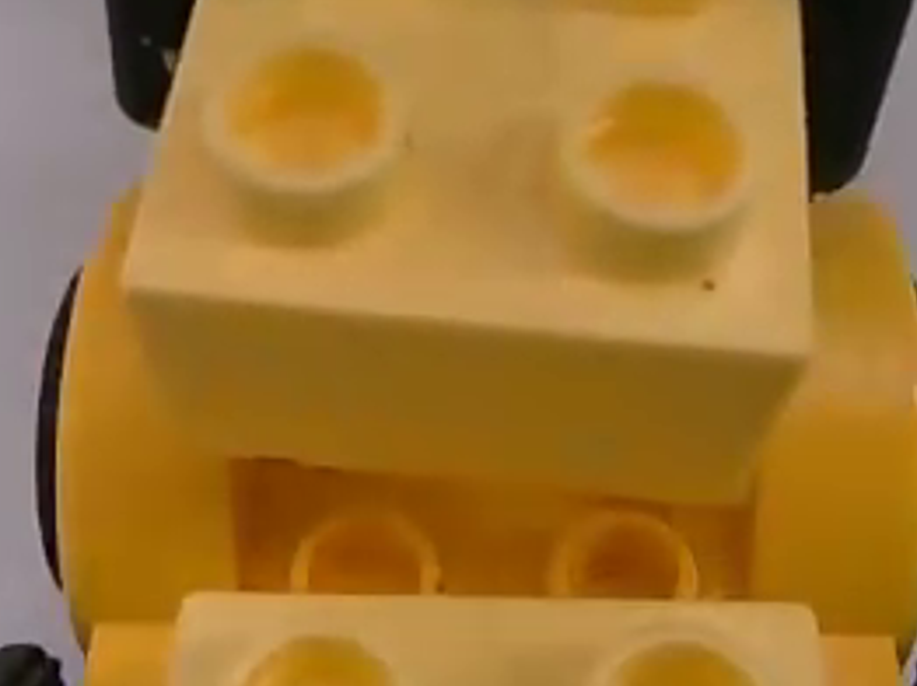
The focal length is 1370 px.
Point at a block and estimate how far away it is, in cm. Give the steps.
Pixel: (474, 201)
Edge pixels: (165, 112), (804, 166)
Size in pixels = sqrt((804 - 165)**2 + (166 - 112)**2) = 641 px
Actual size ~ 3.3 cm
Depth = focal length * actual size / size in pixels = 1370 * 3.3 / 641 = 7.1 cm
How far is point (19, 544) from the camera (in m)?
0.113
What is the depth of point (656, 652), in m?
0.065
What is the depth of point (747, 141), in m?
0.069
